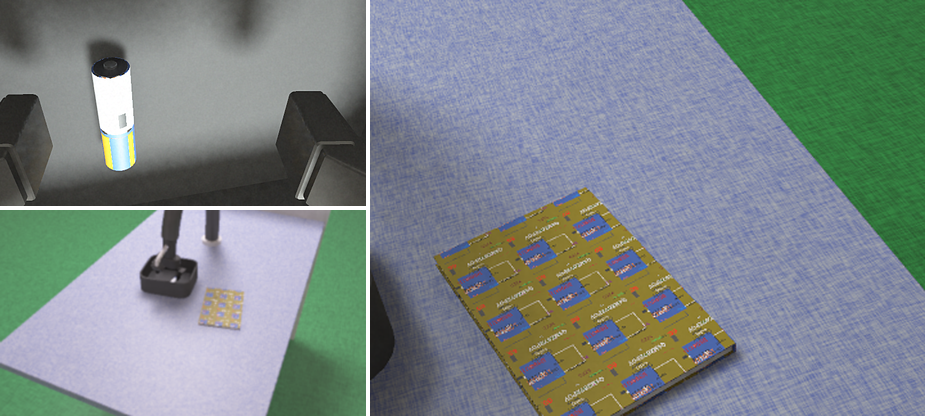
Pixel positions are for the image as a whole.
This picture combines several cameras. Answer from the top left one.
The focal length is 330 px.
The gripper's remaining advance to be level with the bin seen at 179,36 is 3 cm.
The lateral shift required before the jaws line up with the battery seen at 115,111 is 2 cm left.
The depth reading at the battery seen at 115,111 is 12 cm.
